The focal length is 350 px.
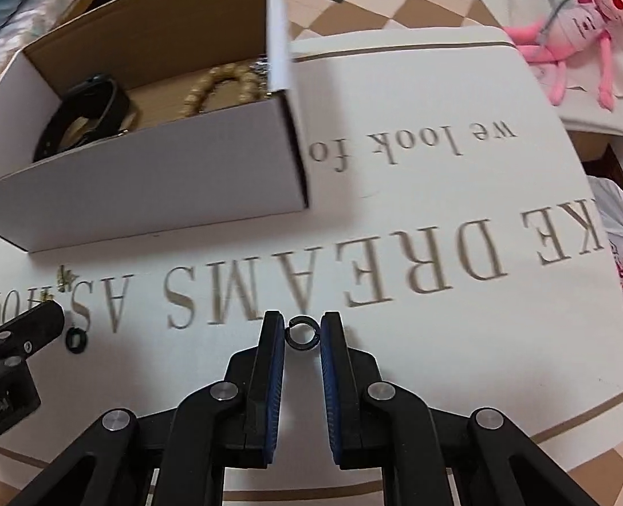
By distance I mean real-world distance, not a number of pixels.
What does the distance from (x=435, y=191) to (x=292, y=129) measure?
8.0 cm

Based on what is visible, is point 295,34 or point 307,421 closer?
point 307,421

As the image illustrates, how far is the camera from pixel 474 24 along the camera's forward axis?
0.20 m

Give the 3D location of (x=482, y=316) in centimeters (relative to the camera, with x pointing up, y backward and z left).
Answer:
(-2.7, -13.3, -7.1)

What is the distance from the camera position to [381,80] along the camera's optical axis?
182mm

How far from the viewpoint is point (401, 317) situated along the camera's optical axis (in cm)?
13.7

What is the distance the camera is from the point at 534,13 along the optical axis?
0.53 m

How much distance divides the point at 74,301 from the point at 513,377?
0.21 metres

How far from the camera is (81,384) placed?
0.450 feet

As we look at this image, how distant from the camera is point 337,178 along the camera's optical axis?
16.2 cm

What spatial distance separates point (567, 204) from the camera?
0.14 m

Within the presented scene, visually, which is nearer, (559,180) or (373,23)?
(559,180)

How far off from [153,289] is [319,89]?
0.14 m

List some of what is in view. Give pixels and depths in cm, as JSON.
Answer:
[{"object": "lettered cloth", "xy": [419, 359], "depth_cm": 13.0}]

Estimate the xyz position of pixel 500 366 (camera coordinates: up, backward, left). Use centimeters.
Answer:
(-4.7, -12.4, -7.7)

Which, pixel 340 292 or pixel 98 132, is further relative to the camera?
pixel 98 132

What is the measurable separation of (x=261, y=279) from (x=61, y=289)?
11.5cm

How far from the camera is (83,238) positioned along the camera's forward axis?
0.16m
